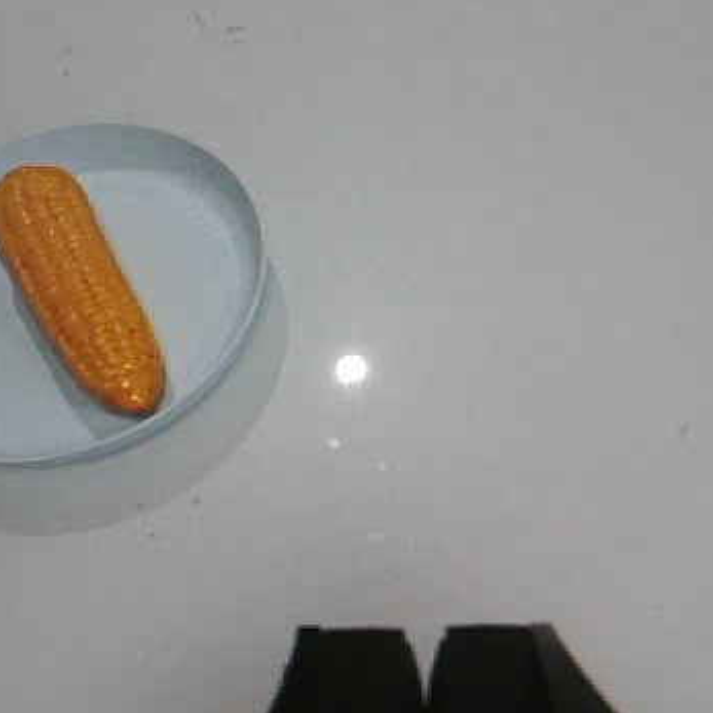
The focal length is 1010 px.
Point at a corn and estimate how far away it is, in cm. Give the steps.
Position in the image: (40, 218)
Edge pixels: (33, 316), (122, 270)
Apparent size = sqrt((122 - 33)^2 + (316 - 270)^2) = 100 px
Real size ≈ 4.1 cm
Depth = focal length * real size / apparent size = 1010 * 4.1 / 100 = 41.4 cm
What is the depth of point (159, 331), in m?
0.45
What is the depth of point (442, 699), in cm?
9.9
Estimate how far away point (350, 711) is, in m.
0.10
